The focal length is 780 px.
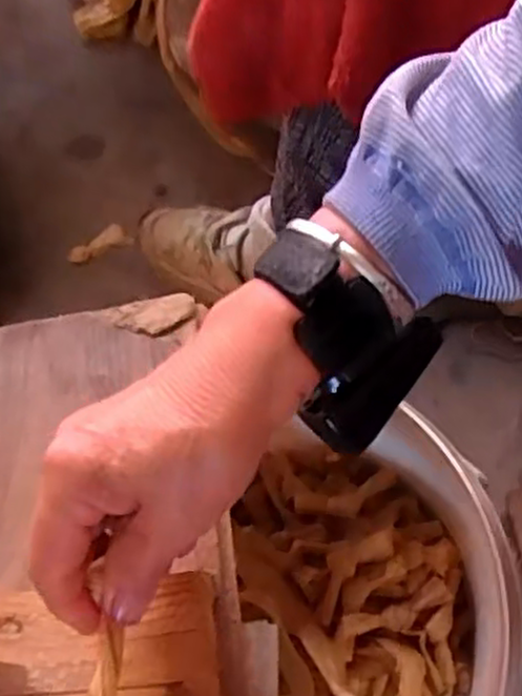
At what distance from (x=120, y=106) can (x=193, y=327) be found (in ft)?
2.009

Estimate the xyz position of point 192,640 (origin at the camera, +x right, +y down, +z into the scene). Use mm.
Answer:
(-30, 137, 365)

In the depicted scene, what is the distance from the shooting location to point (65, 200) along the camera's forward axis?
0.934m

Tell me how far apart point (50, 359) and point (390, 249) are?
0.242 m

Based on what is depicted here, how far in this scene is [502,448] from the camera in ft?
2.374

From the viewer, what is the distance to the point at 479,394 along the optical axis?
2.384 ft

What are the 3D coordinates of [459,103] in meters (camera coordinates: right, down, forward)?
(0.076, -0.092, 0.296)

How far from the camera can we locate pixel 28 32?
3.428ft

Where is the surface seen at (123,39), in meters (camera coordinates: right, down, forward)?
(-0.159, -0.373, 1.024)

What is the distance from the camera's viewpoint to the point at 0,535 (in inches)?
16.75

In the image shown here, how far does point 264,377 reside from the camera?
0.972 feet

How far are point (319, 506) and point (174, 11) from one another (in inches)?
23.58

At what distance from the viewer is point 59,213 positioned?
932mm

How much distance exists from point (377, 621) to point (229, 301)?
0.302 metres

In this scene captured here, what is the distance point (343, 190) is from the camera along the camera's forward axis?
0.314m

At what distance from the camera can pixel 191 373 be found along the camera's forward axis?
1.011 ft
